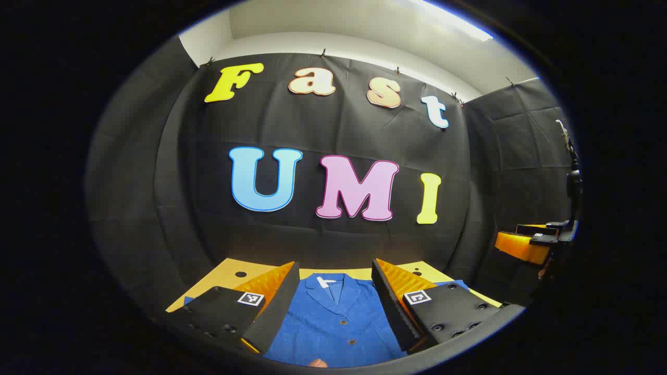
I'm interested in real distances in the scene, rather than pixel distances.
* **dist the spot at pixel 430,196 to the spot at pixel 222,175:** 106cm
* **depth to the spot at pixel 430,196:** 78cm
* **the spot at pixel 272,139 distance from lens:** 70cm
* **the spot at pixel 435,182 to the spot at pixel 277,221 straight line:** 84cm
* **the spot at pixel 435,182 range from camera:** 78cm
* **deeper of the spot at pixel 211,202 and the spot at pixel 442,176:** the spot at pixel 442,176
* **line length the spot at pixel 211,202 to the spot at pixel 272,139:** 48cm
* **camera depth of the spot at pixel 277,221:** 73cm
